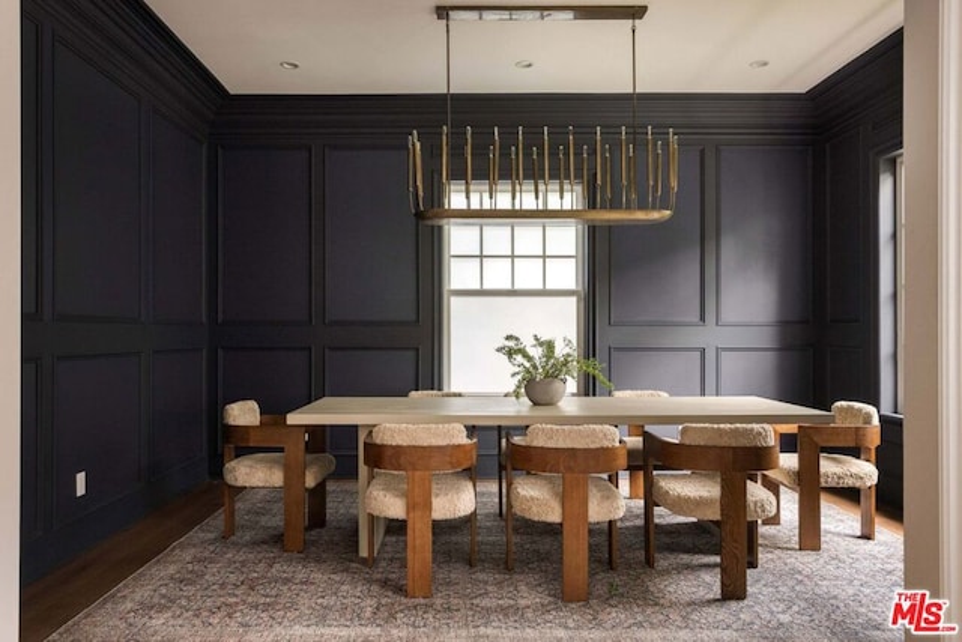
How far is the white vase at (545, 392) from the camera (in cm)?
388.3
